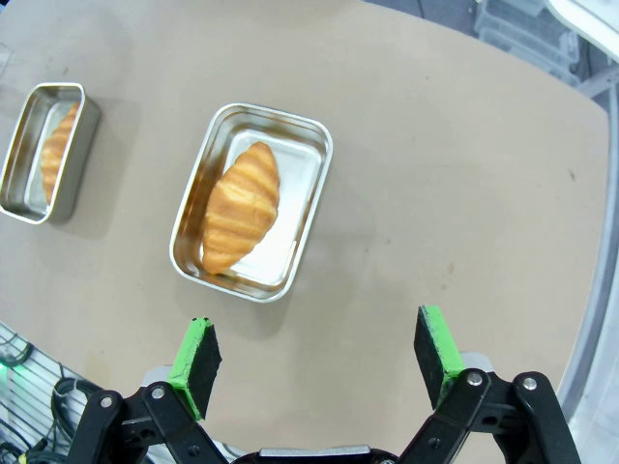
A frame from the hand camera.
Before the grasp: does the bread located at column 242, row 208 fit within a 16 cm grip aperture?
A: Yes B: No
A
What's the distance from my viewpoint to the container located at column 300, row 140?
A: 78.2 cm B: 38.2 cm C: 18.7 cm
B
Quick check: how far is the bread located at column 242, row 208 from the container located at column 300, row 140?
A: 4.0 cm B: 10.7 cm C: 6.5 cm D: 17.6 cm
B
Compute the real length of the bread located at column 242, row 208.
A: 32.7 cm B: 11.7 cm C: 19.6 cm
B
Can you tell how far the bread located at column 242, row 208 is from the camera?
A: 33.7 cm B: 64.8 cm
A
